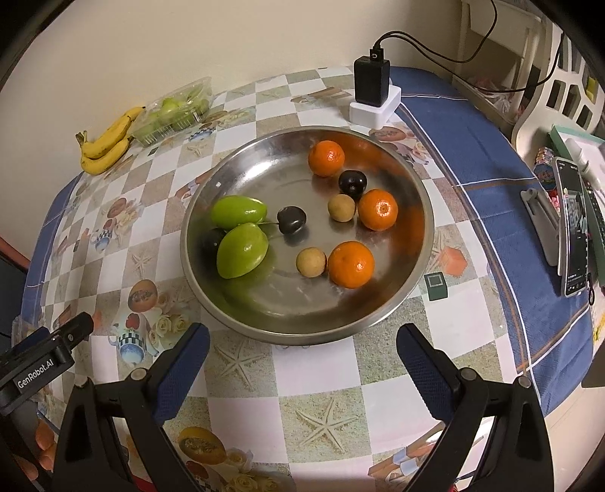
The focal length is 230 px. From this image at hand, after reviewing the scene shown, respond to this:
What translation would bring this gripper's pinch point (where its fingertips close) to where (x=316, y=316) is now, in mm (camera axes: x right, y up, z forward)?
(11, -8, 53)

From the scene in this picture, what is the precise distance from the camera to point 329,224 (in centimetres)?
21.8

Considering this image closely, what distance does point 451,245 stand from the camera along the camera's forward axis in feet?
0.621

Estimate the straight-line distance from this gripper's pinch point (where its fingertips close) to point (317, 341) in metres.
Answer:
0.026

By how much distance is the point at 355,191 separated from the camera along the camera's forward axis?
0.706 ft

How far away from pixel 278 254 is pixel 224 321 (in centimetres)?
8.2

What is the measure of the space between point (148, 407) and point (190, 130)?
1.439 ft

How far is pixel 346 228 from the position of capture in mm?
214

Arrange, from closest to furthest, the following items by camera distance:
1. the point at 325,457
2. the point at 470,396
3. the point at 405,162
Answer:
the point at 470,396
the point at 325,457
the point at 405,162

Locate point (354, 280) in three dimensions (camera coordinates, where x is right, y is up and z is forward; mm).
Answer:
(39, -15, 167)

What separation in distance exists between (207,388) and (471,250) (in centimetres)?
27.7

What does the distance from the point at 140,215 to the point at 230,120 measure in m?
0.213

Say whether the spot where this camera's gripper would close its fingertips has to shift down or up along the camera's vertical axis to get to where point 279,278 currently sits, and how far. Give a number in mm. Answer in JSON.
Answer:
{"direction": "up", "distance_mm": 20}

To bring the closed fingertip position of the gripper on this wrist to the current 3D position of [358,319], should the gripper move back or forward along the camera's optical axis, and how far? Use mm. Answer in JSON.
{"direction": "forward", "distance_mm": 22}

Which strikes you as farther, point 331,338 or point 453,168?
point 453,168

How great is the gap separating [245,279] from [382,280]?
0.121 m

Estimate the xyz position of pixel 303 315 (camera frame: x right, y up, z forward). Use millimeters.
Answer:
(1, -45, 184)

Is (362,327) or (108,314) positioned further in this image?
(108,314)

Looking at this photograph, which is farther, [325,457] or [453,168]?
[453,168]

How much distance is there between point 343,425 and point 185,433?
145 mm

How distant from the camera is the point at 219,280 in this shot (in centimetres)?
20.1

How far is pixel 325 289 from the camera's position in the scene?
0.194m

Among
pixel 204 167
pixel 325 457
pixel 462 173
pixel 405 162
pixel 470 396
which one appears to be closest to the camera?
pixel 470 396

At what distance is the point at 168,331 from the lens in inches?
7.77

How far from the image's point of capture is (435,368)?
0.069 m

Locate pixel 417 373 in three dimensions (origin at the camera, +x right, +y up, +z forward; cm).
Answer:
(4.9, -4.8, 8.1)

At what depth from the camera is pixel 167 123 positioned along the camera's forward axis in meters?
0.337
